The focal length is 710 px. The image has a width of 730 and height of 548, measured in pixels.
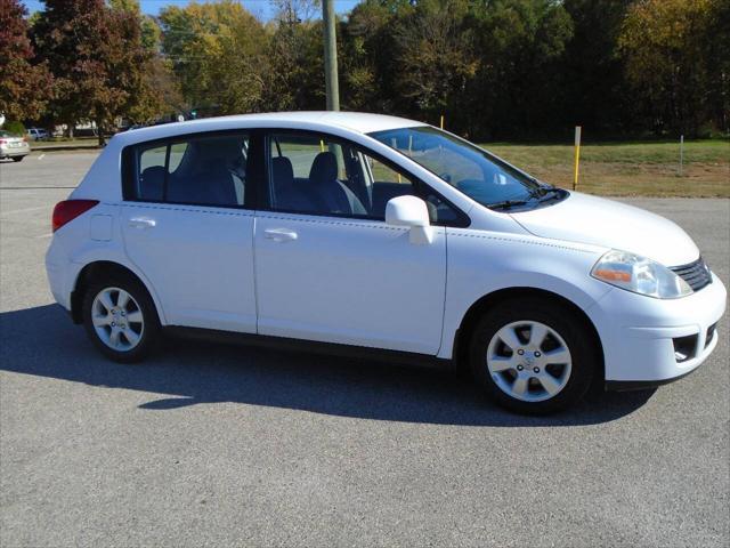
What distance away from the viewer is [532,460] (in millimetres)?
3686

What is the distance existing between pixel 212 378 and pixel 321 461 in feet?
4.99

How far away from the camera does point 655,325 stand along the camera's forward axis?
12.6 feet

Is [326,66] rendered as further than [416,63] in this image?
No

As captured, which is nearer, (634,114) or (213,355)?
(213,355)

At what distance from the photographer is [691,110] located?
3888 cm

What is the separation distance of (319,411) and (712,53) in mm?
39249

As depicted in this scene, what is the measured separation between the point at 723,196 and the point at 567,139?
94.4 ft

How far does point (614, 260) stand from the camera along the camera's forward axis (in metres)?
3.91

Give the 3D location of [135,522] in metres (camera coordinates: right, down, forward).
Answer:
(-1.04, 1.12, 3.23)

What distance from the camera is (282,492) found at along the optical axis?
344 centimetres

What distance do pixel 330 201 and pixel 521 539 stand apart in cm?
242

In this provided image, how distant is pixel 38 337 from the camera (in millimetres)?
6051

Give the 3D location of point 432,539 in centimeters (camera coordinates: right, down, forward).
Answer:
(29, 112, 302)

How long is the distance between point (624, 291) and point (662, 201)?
1142 cm

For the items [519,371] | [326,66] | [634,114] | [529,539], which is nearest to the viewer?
[529,539]

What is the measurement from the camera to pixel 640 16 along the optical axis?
38.3m

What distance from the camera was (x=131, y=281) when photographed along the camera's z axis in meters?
5.14

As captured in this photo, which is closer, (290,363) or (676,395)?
(676,395)

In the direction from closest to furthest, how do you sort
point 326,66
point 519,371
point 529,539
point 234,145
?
1. point 529,539
2. point 519,371
3. point 234,145
4. point 326,66

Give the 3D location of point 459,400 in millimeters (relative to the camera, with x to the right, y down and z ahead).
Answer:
(593, 795, 4488)

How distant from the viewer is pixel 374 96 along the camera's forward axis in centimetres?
4962

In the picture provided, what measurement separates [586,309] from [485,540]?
1479 millimetres
